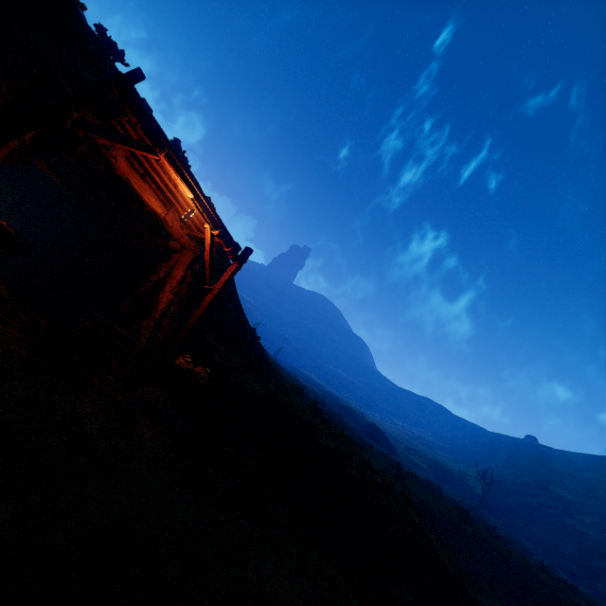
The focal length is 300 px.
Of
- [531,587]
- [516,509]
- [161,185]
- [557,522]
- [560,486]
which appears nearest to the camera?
[161,185]

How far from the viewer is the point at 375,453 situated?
1054 inches

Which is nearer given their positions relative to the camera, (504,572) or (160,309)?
(160,309)

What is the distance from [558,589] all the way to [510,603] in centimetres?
511

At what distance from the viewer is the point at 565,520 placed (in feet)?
139

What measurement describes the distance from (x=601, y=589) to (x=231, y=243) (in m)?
47.8

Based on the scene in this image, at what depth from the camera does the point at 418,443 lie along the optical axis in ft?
239

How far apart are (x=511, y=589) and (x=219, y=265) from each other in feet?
67.7

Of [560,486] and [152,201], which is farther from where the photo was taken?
[560,486]

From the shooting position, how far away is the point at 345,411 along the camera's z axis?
57875mm

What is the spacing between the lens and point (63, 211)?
16.5 metres

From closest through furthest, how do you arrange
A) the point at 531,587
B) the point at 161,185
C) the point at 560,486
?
the point at 161,185
the point at 531,587
the point at 560,486

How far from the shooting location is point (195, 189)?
23.9 ft

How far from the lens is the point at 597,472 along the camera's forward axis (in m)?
62.1

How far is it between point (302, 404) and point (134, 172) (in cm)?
1074

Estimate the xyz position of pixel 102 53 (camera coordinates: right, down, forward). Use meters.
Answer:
(-6.65, -8.29, 10.06)

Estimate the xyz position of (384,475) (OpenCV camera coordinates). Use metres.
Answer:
(2.43, 5.13, 8.99)

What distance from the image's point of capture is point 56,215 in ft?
55.9

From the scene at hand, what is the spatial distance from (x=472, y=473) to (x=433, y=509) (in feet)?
186

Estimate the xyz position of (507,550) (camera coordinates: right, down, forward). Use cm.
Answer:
(1180, 1425, 1744)

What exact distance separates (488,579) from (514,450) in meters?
73.5

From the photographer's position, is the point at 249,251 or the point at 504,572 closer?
the point at 249,251

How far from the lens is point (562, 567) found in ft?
109
